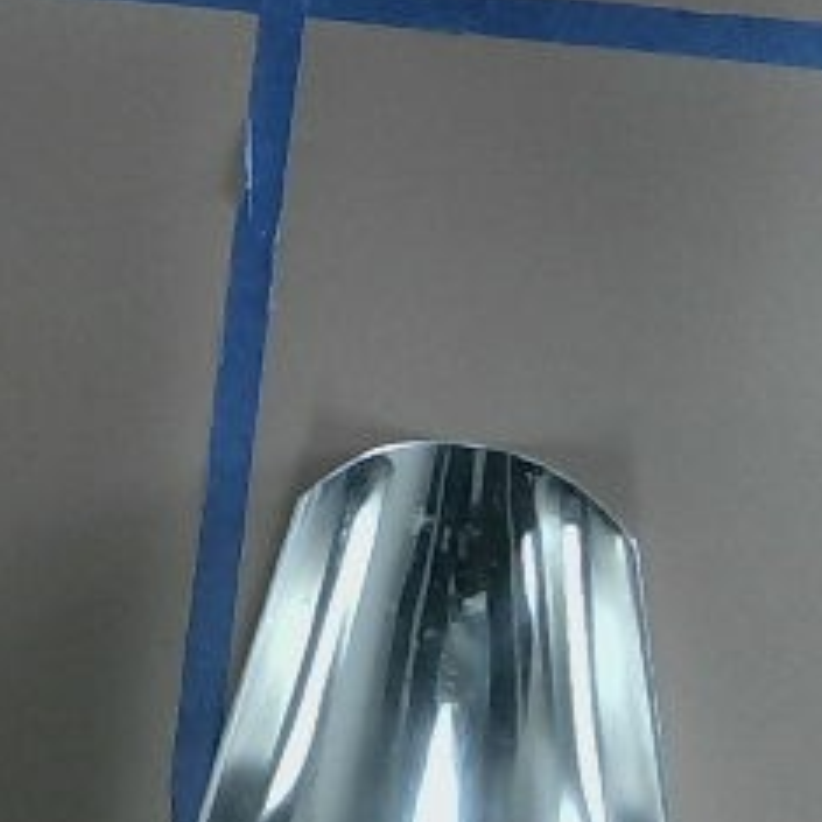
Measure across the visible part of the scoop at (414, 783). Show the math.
Real span ≈ 9.2 cm
Opposite edges: (211, 783), (662, 783)
Span in the image = 662 - 211 = 451 px
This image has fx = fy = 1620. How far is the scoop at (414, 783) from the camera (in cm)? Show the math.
Distance = focal length * real span / span in the image = 1620 * 9.2 / 451 = 33.0 cm
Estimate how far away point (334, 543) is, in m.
0.34
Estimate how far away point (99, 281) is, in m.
0.36
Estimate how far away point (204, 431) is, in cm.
35.7
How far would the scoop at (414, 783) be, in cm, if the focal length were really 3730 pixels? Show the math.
Distance = focal length * real span / span in the image = 3730 * 9.2 / 451 = 76.1 cm
